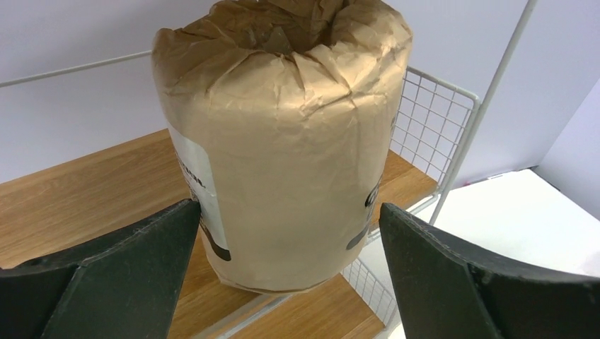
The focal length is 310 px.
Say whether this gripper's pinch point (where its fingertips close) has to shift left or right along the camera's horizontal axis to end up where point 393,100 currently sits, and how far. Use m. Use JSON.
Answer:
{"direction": "right", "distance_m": 0.039}

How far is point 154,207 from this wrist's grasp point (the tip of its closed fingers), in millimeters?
113

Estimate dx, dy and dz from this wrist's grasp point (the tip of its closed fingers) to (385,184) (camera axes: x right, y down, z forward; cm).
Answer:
(6.9, -0.9, 7.4)

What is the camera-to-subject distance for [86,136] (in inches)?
11.62

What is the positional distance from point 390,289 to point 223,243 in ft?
1.181

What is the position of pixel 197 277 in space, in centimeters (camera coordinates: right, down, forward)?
(-5.7, 5.9, 17.2)

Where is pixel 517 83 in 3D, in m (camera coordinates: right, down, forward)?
(0.320, -0.131, 0.441)

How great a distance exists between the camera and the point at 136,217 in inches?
8.06

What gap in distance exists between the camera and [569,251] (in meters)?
0.469

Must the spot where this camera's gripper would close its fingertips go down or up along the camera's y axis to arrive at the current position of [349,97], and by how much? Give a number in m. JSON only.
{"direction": "up", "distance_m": 0.040}

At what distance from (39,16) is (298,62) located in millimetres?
255

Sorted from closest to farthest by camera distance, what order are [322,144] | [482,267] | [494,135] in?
[482,267] → [322,144] → [494,135]

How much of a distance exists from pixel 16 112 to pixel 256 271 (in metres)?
0.275

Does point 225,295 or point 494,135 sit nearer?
point 225,295

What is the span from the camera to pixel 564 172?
591 millimetres

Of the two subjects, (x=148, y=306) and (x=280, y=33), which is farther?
(x=280, y=33)

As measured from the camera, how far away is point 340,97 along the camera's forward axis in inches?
3.67

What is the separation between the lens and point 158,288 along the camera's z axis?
108 millimetres

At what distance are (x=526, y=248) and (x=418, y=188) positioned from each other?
15.29 inches

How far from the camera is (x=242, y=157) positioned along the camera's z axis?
9.9 cm

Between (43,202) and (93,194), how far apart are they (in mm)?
34

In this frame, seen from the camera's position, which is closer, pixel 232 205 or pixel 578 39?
pixel 232 205

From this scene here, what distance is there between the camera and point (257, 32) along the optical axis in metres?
0.120

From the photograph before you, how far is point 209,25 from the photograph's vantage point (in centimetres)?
11.0

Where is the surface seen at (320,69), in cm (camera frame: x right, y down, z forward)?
(0.7, -3.3, 9.6)

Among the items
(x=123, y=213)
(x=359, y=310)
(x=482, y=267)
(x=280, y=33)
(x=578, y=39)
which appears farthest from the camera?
(x=578, y=39)

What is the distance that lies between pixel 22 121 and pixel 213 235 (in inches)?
10.22
